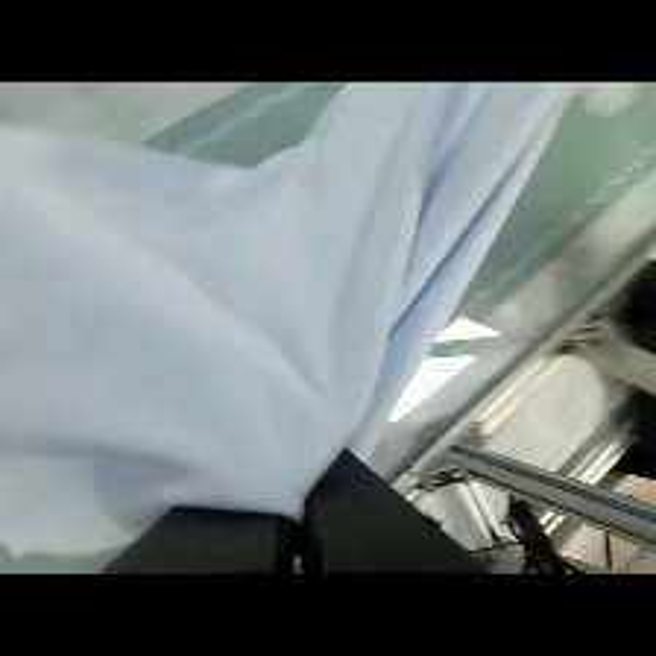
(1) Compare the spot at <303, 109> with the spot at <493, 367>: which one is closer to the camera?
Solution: Pretty sure it's the spot at <303, 109>.
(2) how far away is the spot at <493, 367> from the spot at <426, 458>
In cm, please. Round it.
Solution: Roughly 11 centimetres in a straight line.
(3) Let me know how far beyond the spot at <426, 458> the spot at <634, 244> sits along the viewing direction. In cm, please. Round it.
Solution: by 13 centimetres
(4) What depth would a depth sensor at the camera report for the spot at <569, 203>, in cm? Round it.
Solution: Maybe 67 centimetres.
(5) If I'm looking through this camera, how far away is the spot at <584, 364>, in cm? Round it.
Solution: Close to 66 centimetres.
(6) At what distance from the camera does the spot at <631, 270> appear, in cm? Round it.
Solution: 70 centimetres.
